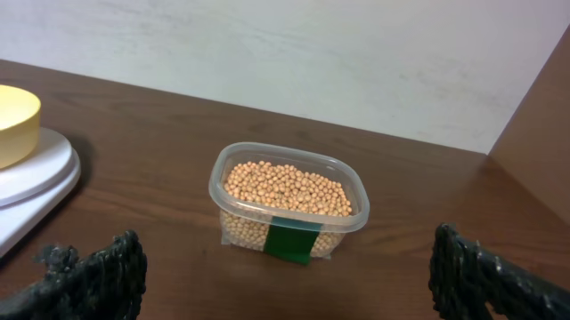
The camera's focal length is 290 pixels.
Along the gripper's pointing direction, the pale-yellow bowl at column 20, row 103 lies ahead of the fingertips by 0.22 metres.
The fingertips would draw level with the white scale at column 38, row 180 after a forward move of 0.17 metres.
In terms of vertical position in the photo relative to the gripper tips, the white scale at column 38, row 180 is further up.
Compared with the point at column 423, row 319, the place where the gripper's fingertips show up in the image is higher.
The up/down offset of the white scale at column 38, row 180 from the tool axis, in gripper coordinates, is 0.06 metres down.
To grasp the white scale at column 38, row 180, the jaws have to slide left.
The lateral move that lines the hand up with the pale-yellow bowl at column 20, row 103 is 0.28 metres to the left.
